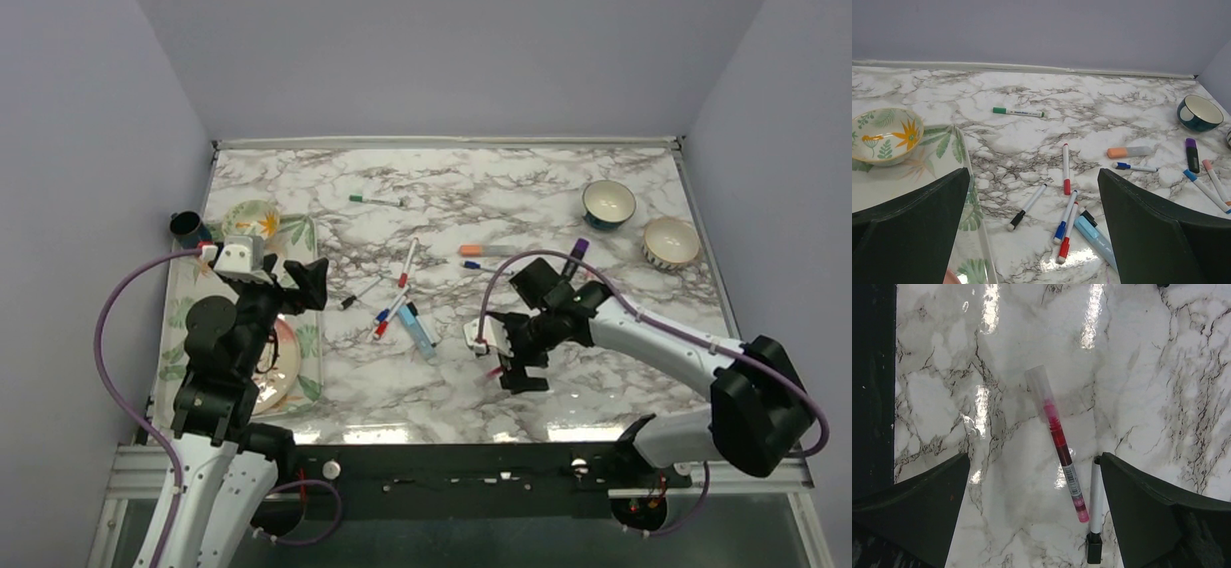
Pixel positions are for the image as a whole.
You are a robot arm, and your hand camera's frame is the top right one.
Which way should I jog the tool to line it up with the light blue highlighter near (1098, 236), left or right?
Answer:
Right.
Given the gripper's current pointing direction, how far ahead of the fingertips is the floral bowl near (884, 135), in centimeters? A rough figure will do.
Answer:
21 cm.
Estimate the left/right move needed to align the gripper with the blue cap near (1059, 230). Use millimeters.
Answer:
Right by 33 mm.
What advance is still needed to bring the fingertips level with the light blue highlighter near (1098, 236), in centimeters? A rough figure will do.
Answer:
5 cm.
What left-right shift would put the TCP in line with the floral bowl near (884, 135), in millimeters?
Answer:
Left by 292 mm.
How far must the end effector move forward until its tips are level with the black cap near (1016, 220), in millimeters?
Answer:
71 mm.
